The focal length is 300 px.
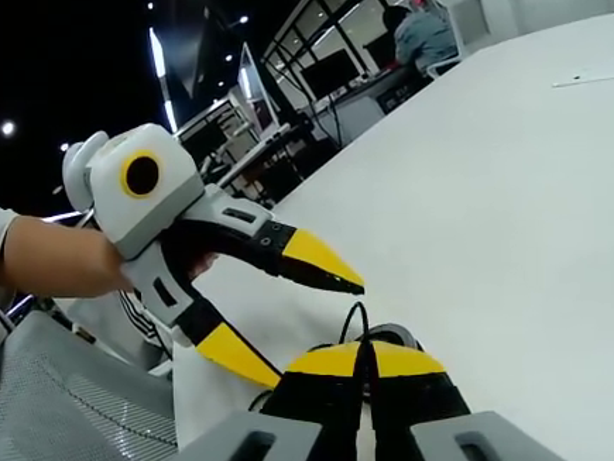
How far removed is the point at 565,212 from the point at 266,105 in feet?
2.351

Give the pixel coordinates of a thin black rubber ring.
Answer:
(352, 323)

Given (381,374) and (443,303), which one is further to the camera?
(443,303)

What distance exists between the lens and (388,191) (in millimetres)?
327

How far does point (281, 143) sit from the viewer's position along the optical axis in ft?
2.442

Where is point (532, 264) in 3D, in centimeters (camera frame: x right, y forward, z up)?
(12.1, 12.9, -2.2)

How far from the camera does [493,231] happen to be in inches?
6.70

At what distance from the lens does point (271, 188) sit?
137.23 inches

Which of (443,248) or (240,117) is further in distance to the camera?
(240,117)

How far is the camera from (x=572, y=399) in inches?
2.59

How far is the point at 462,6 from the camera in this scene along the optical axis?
1188 millimetres

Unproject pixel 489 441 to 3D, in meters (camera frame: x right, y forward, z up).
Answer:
(0.036, 0.043, -0.047)

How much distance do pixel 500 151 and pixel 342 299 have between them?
7.98 inches

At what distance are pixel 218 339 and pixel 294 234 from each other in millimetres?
71

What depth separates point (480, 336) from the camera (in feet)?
0.403

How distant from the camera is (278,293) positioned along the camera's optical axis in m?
0.296

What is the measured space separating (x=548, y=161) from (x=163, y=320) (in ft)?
0.947

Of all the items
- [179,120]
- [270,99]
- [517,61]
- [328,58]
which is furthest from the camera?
[179,120]
